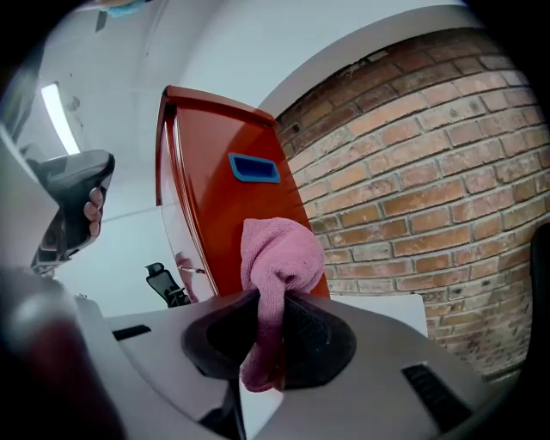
Input: What's the distance from my viewpoint to pixel <375, 280>?
1: 0.327 metres
2: 0.718 metres
Output: 1
Input: quick q: the pink cloth @ <277, 259> under 0.18 metres from the cam?
1: Yes
2: No
Output: 1
Input: What distance separates the blue recessed handle @ <253, 168> from the camera?
1: 0.157 metres
2: 0.090 metres
3: 0.052 metres
Output: 1
Input: Quick one: the red box @ <236, 216> or pixel <323, 231>, which is farther out from the camera?
1: pixel <323, 231>
2: the red box @ <236, 216>
Output: 1
Input: Q: distance between the pink cloth @ <277, 259> and the blue recessed handle @ <253, 168>?
1: 0.056 metres
2: 0.027 metres
3: 0.117 metres
4: 0.244 metres
Output: 3
Input: What's the distance from my viewpoint to pixel <365, 202>?
1: 0.642 metres
2: 0.315 metres
3: 1.311 metres
Output: 2
Input: I'd like to know the distance between the red box @ <236, 216> and pixel <318, 122>.
1: 0.689 metres
2: 1.143 metres
3: 0.415 metres
4: 1.897 metres
Output: 3
